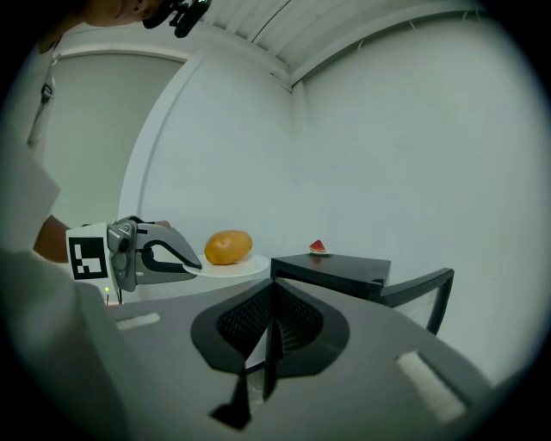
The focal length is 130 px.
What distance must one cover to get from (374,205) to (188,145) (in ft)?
3.36

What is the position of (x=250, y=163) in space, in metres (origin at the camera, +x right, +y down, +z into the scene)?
(-0.158, -0.344, 0.772)

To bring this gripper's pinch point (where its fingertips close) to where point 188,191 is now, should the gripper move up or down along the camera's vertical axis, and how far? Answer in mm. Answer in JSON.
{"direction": "up", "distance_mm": 181}

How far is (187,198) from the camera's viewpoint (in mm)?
551

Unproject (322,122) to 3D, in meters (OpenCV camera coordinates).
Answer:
(0.363, -0.749, 0.858)

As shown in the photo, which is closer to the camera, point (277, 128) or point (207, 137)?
point (207, 137)

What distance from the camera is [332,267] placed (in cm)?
39.7

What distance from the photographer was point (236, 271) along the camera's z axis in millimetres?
196

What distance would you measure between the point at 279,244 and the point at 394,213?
27.32 inches

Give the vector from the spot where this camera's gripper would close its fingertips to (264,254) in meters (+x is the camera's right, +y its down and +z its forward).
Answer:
(-0.064, 0.174, 0.683)

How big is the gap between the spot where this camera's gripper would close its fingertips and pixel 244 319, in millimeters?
45

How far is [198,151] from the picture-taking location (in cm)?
58.3

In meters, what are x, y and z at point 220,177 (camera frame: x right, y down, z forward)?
(-0.299, -0.217, 0.655)

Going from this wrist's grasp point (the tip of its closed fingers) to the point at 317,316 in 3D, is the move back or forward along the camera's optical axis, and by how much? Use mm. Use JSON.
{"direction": "back", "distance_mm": 51}

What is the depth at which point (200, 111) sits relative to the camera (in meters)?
0.58

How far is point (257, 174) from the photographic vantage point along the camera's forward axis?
0.80 m

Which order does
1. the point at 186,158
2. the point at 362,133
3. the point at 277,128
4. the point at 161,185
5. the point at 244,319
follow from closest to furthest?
the point at 244,319 → the point at 161,185 → the point at 186,158 → the point at 362,133 → the point at 277,128

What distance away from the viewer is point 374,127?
1.926 ft

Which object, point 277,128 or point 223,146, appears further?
point 277,128

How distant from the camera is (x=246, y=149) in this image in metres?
0.76

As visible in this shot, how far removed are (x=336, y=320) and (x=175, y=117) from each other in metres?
0.94

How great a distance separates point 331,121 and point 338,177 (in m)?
0.48

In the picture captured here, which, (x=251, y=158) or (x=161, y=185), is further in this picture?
(x=251, y=158)

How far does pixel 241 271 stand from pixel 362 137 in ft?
3.10

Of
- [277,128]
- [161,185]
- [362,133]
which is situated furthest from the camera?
[277,128]

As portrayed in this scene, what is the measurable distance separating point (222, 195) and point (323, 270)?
58.8 centimetres

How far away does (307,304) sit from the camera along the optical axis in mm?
63
